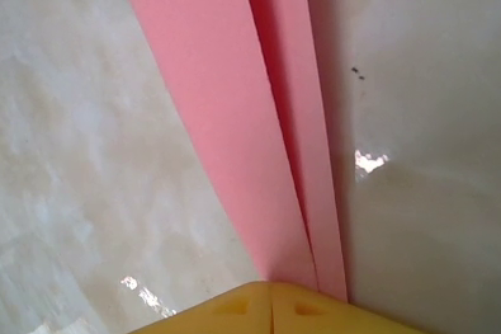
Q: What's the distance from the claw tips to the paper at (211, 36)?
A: 5.1 cm
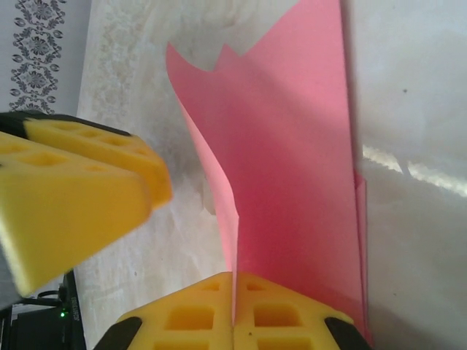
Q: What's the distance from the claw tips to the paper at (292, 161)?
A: 4.5 cm
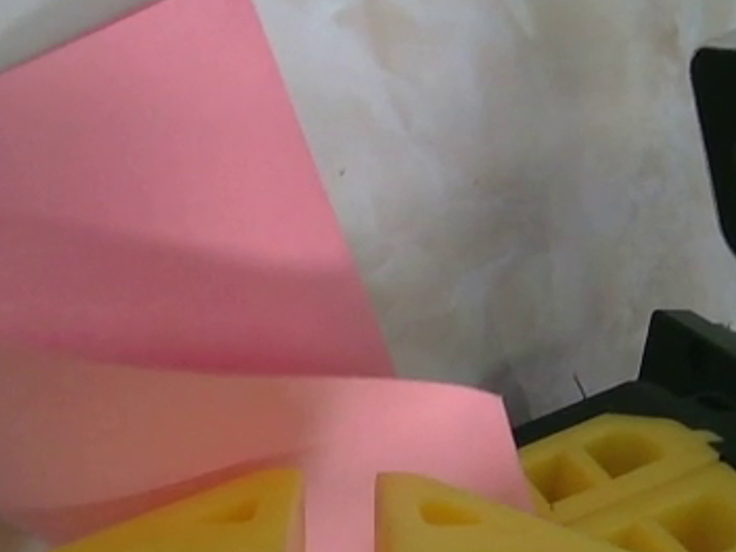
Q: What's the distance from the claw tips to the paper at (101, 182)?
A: 4.8 cm
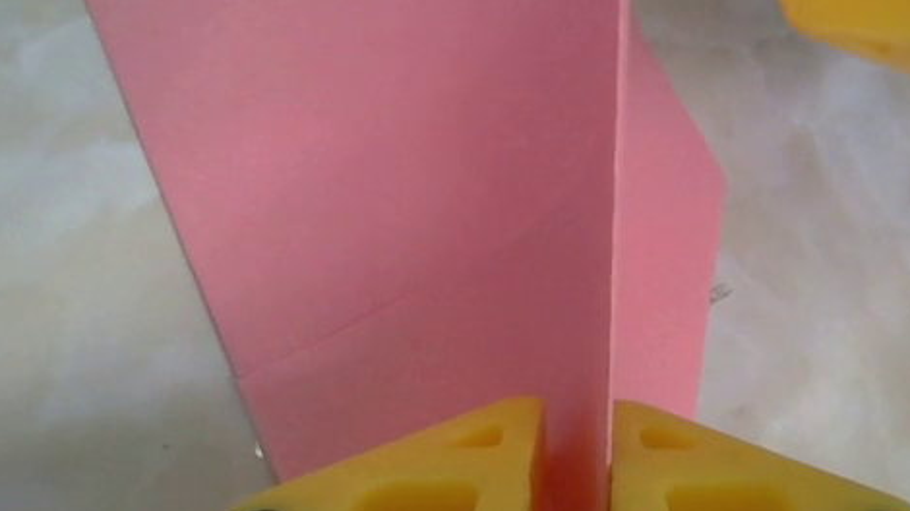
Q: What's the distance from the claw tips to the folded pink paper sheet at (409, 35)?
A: 7.3 cm
